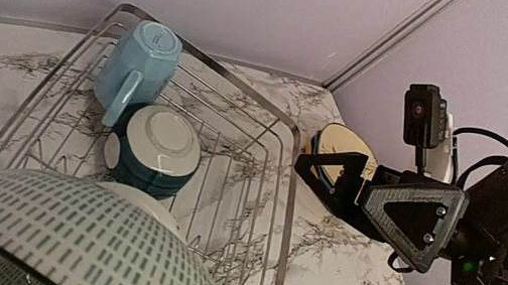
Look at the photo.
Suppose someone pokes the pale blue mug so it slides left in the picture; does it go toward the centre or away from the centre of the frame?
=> away from the centre
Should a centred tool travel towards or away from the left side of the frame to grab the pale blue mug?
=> towards
